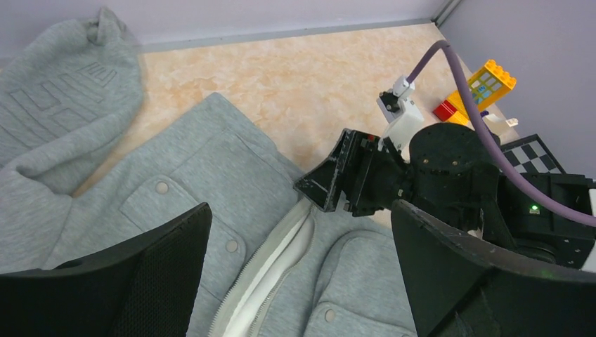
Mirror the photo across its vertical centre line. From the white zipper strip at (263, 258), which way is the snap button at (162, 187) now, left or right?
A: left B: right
B: right
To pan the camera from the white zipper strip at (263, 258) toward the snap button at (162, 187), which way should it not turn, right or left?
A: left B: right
B: right
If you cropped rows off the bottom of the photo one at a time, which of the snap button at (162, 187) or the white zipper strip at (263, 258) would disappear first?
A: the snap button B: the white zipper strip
B: the white zipper strip
